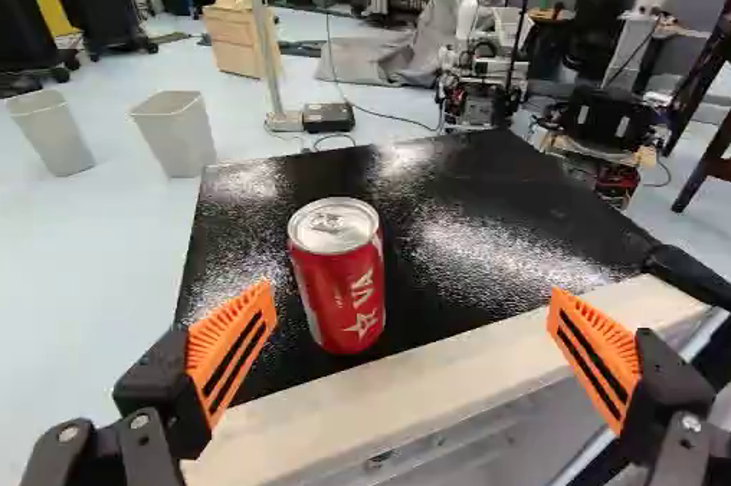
In this image, is the red can at (336, 233) narrower than 10 cm?
yes
What's the camera's distance to the red can at (336, 233)?
Looks like 20.7 cm.
